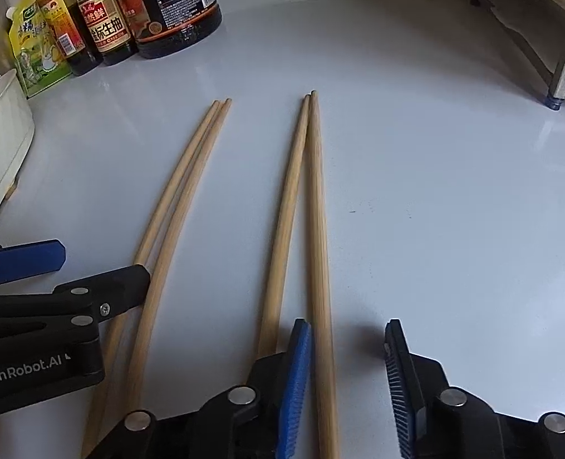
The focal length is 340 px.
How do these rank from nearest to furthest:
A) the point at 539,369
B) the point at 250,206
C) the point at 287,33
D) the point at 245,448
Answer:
the point at 245,448
the point at 539,369
the point at 250,206
the point at 287,33

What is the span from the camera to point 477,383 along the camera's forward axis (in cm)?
10.2

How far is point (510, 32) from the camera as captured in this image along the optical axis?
0.670 feet

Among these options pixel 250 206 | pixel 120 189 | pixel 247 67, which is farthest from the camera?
pixel 247 67

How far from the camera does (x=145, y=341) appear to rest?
0.14 m

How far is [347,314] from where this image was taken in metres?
0.13

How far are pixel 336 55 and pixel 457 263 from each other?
0.628 ft

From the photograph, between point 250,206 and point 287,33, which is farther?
point 287,33

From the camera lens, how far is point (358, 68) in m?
0.23

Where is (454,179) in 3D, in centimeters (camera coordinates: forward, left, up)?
(15.5, -8.5, 2.7)

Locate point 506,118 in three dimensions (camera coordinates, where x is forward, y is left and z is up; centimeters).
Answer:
(17.2, -13.6, 7.3)

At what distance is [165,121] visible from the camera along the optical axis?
240 millimetres

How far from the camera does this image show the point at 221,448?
59 millimetres

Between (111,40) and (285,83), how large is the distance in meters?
0.26

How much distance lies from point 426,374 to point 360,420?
0.134ft

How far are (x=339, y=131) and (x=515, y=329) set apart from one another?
5.50 inches

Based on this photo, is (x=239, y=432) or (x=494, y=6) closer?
(x=239, y=432)

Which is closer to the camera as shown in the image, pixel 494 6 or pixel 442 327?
pixel 442 327

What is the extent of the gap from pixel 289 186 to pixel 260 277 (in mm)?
50

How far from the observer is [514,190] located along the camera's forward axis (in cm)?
14.4

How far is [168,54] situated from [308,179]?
0.26 meters

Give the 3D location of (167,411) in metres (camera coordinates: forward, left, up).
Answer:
(0.124, 0.052, -0.074)

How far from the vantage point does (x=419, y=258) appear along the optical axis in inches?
5.38
